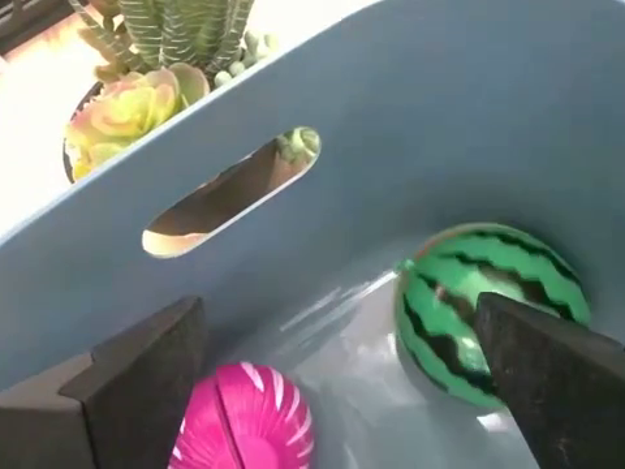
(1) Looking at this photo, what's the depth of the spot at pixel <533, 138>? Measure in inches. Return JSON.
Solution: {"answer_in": 5.0}
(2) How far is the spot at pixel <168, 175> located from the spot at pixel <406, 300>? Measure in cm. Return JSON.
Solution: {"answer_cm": 9.1}
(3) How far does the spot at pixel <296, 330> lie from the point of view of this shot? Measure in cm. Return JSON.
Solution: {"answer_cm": 18.9}
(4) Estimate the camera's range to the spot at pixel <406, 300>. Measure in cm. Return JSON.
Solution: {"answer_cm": 15.2}
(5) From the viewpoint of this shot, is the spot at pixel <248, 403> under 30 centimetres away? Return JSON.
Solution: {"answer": true}
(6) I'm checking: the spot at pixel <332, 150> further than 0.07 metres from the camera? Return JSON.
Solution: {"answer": true}
